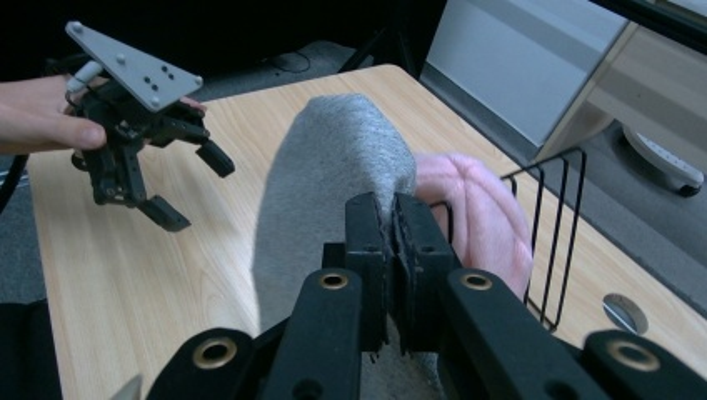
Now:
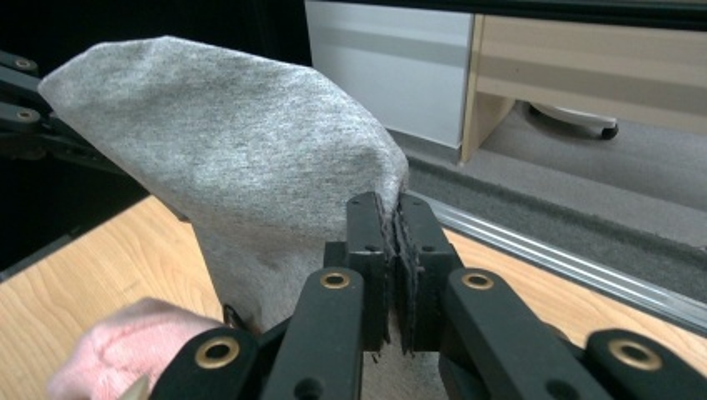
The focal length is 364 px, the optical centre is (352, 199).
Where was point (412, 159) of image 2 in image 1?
[490, 139]
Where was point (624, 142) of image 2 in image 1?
[698, 205]
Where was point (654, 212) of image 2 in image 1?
[696, 278]
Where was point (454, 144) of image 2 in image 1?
[537, 141]
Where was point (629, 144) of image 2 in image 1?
[702, 209]
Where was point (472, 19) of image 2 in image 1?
[623, 27]
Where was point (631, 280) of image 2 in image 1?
hidden
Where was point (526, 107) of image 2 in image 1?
[617, 134]
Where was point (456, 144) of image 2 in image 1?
[538, 142]
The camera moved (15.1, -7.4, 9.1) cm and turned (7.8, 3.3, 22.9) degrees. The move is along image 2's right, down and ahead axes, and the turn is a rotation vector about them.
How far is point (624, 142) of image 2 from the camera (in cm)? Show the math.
Match in image 1: (698, 205)
Lens distortion: small
Corrected for the turn = (698, 205) rotated by (-7.8, -3.3, -22.9) degrees = (643, 129)
Disparity in x = 643 - 624 = 19 px
Pixels from centre = 643 - 352 = 291 px
Depth = (focal length * move right - pixels from centre * move ahead) / disparity = (364 * 15.1 - 291 * 9.1) / 19 = (5496.4 - 2648.1) / 19 = 2848.3 / 19 = 149.9 cm
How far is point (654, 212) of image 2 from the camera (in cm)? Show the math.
Match in image 1: (696, 278)
Lens distortion: small
Corrected for the turn = (696, 278) rotated by (-7.8, -3.3, -22.9) degrees = (675, 192)
Disparity in x = 675 - 654 = 21 px
Pixels from centre = 675 - 352 = 323 px
Depth = (focal length * move right - pixels from centre * move ahead) / disparity = (364 * 15.1 - 323 * 9.1) / 21 = (5496.4 - 2939.3) / 21 = 2557.1 / 21 = 121.8 cm
